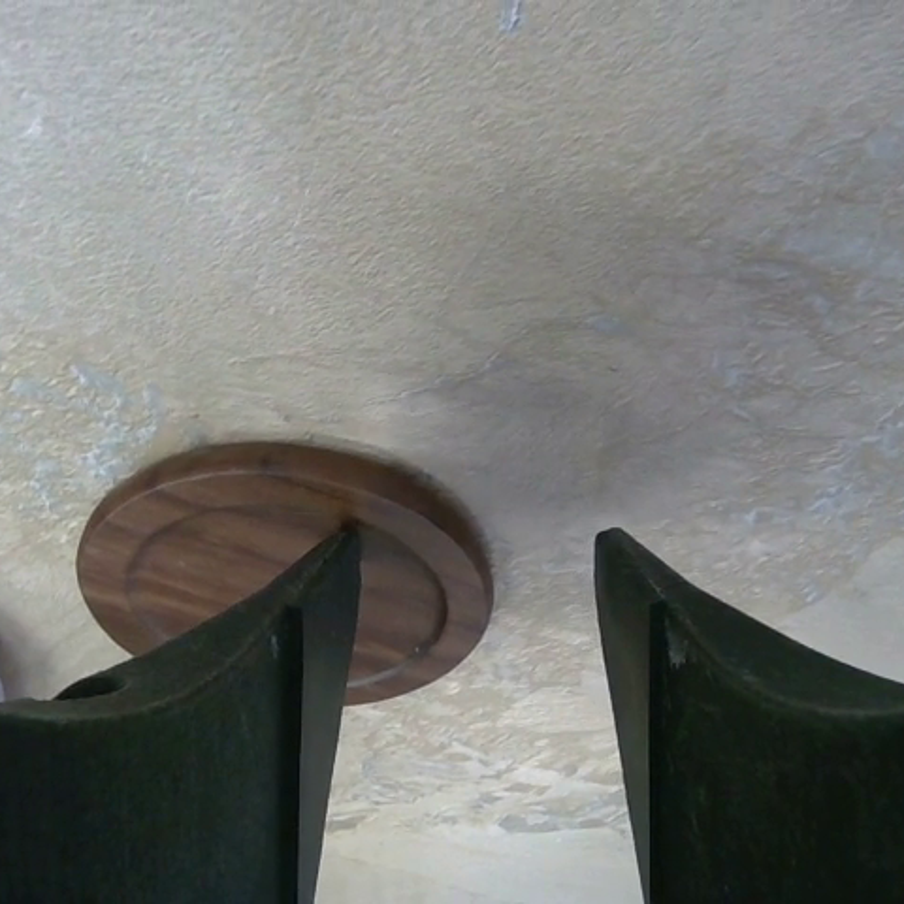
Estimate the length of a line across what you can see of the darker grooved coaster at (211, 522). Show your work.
True size: about 8.5 cm
Opposite edges: (90, 518), (490, 610)
Size in the image = sqrt((490 - 90)^2 + (610 - 518)^2) = 410 px
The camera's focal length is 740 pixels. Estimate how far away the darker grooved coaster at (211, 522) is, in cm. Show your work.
Distance = focal length * true size / size in the image = 740 * 8.5 / 410 = 15.3 cm
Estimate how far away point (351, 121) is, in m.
0.100
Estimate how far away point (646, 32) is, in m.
0.094
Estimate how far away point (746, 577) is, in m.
0.174
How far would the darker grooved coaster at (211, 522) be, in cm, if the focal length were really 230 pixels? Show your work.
Distance = focal length * true size / size in the image = 230 * 8.5 / 410 = 4.8 cm
